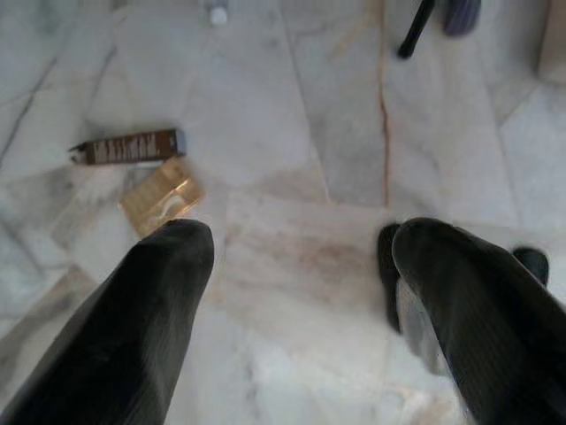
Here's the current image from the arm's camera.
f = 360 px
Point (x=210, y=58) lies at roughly 670 mm from the camera.
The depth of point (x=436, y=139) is 645 mm.
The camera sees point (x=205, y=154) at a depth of 674 mm.
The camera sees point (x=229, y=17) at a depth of 667 mm.
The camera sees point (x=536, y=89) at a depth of 633 mm.
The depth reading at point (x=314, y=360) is 664 mm.
